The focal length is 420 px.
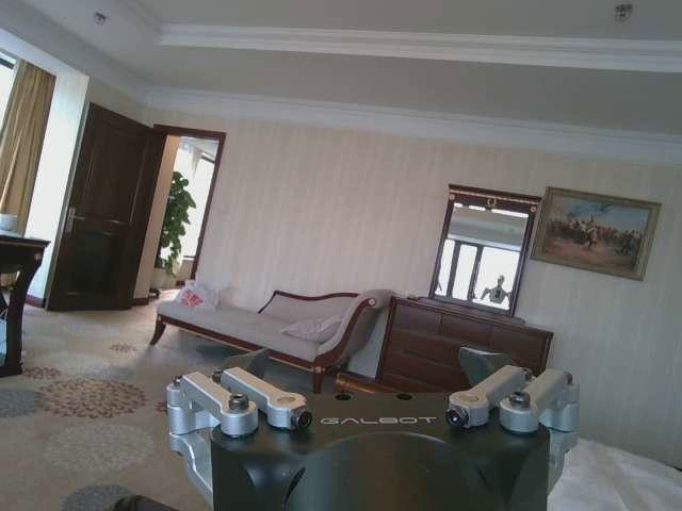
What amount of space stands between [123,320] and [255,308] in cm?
123.0

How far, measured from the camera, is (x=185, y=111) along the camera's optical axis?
4227 millimetres

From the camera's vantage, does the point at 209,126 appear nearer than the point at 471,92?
No

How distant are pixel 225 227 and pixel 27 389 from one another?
7.049ft

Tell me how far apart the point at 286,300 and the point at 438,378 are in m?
1.506

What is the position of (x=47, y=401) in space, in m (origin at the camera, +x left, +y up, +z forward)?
(1.518, -0.731, 2.149)

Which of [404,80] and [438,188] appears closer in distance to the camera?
[404,80]

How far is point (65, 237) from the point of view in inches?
144.69

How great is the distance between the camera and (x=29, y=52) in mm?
3353

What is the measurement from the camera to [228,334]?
324.8 cm

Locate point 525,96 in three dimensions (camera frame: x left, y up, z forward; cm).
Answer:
(-126.6, 113.2, 288.2)

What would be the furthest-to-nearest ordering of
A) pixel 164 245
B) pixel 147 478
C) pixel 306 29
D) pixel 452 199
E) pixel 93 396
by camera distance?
pixel 164 245 → pixel 452 199 → pixel 306 29 → pixel 93 396 → pixel 147 478

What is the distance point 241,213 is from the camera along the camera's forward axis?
400.7 cm

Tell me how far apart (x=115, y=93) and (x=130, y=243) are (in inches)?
56.62

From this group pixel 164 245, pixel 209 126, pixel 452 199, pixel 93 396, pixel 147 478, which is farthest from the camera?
pixel 164 245

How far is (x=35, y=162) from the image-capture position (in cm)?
380.8

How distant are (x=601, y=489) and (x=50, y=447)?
2052mm

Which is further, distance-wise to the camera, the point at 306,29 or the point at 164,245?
the point at 164,245

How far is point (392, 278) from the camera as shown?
3.593 m

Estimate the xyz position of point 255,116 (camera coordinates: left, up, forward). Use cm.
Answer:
(83.6, 138.2, 403.2)

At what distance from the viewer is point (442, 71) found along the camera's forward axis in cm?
276.1

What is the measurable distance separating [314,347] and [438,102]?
2100 millimetres

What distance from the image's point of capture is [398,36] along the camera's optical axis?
104.39 inches
